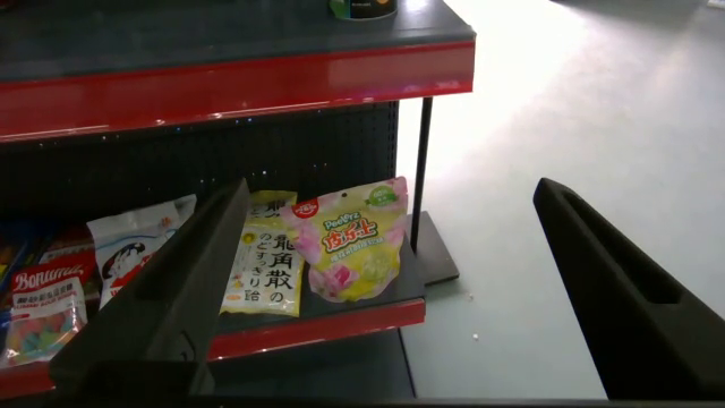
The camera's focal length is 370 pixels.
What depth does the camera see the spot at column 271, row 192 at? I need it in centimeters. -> 75.9
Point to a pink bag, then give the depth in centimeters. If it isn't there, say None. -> column 352, row 237, 53.5 centimetres
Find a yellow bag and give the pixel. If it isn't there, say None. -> column 263, row 255
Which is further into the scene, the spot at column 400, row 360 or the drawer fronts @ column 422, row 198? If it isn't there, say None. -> None
